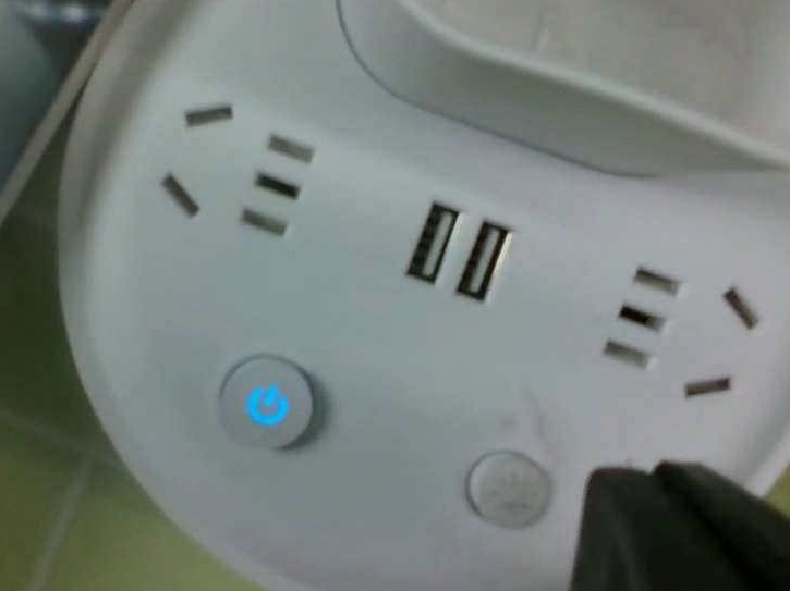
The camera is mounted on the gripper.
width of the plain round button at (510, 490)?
0.6 inches.

